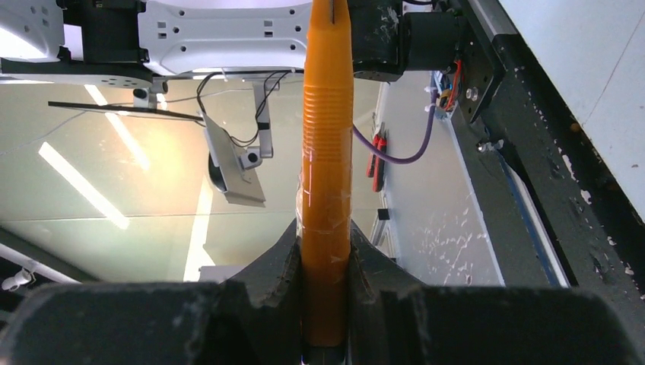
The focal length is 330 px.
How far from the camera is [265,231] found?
1824mm

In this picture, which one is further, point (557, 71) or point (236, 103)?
point (236, 103)

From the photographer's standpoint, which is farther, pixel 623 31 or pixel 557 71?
pixel 557 71

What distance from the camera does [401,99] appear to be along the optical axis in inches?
25.60

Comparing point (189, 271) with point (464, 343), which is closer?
point (464, 343)

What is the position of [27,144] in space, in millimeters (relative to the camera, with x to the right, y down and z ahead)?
(-1258, -161, 1365)

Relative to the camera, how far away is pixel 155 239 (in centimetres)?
183.4

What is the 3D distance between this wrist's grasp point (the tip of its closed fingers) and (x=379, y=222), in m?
0.647

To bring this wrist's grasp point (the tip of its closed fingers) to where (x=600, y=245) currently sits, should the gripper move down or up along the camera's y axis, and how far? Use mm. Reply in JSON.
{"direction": "down", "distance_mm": 20}

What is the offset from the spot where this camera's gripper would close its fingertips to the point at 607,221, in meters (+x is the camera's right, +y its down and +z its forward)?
(0.168, 0.005, 0.043)

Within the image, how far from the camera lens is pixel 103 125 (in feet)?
4.323

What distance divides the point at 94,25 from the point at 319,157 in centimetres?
34.3

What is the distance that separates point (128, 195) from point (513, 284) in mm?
1736

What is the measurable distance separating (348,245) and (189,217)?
178.4 centimetres

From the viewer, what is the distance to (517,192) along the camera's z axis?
275mm

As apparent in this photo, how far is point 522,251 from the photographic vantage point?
0.874ft

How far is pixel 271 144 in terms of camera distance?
2.772 ft

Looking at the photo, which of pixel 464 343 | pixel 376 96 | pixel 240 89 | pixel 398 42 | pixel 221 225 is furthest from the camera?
pixel 221 225

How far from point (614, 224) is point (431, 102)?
309 millimetres

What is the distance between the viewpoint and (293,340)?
7.7 centimetres

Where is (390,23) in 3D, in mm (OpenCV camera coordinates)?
(67, -162, 332)

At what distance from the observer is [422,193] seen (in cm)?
52.7

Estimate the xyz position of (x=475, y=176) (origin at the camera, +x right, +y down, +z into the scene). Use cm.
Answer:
(15.8, -0.7, 34.2)

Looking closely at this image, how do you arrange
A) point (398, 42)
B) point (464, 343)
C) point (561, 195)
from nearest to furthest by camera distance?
point (464, 343) → point (561, 195) → point (398, 42)

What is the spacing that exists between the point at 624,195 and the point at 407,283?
0.616 ft

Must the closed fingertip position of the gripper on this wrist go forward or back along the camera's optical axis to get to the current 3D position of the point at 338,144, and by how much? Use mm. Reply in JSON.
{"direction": "back", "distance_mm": 55}

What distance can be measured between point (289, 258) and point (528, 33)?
0.277m
